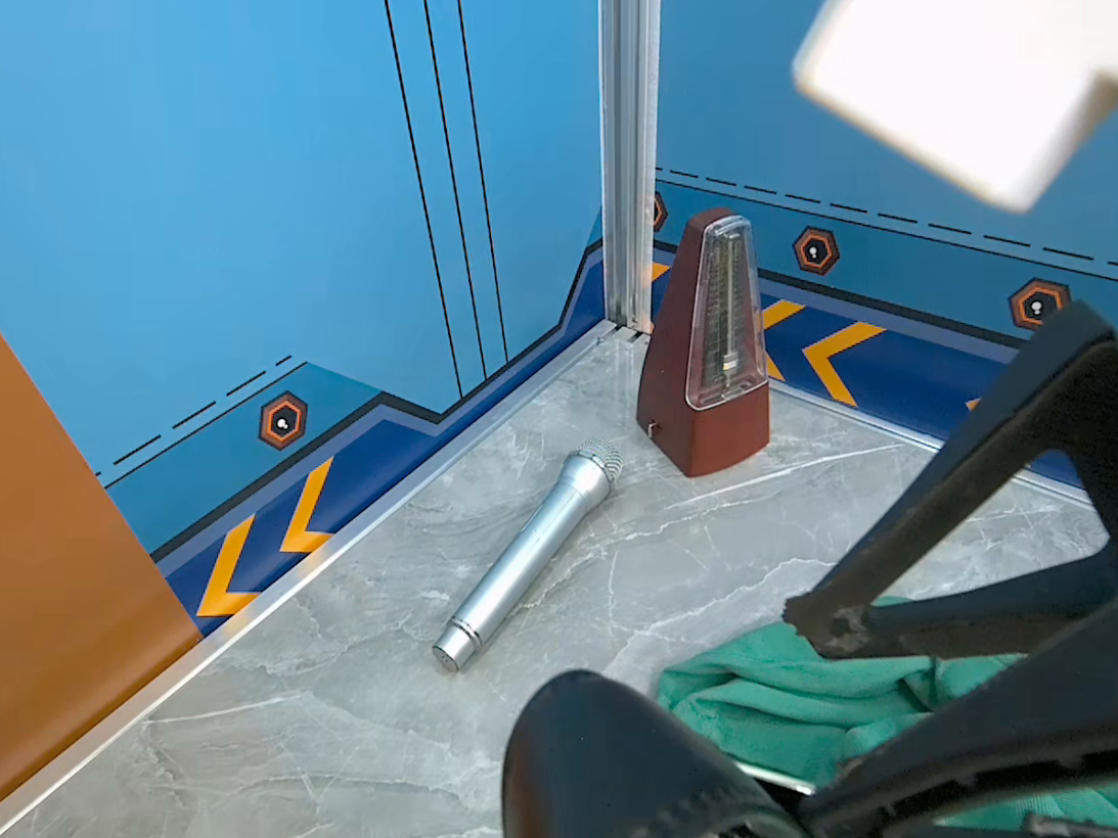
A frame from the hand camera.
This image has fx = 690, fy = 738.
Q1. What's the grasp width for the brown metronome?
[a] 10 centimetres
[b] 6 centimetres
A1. [a] 10 centimetres

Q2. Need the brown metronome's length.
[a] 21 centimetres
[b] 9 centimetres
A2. [a] 21 centimetres

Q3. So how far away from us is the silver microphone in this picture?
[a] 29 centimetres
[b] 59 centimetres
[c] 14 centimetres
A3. [b] 59 centimetres

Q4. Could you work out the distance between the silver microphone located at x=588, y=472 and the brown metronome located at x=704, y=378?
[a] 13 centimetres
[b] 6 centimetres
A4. [a] 13 centimetres

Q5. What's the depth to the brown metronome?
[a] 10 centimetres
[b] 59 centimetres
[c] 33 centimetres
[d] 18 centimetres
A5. [b] 59 centimetres

